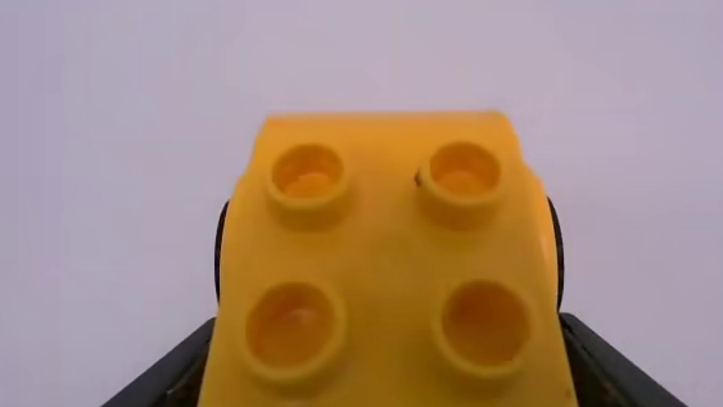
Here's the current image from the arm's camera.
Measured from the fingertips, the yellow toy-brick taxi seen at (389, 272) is 39 millimetres away.
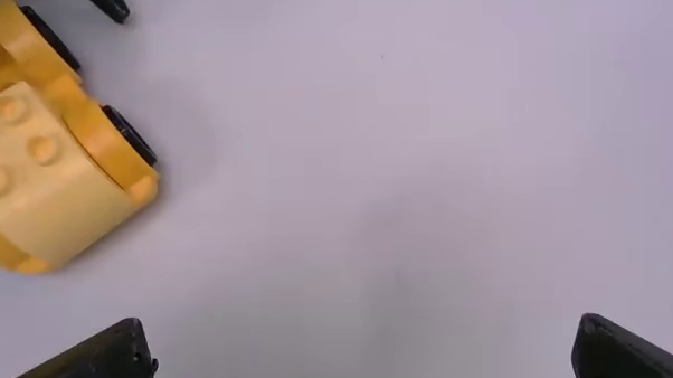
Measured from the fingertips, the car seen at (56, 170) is 107 millimetres away.
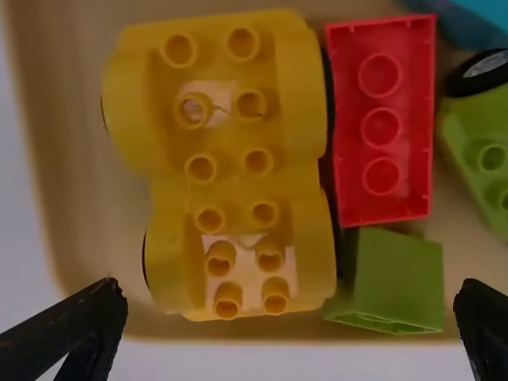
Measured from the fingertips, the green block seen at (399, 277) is 42 millimetres away.
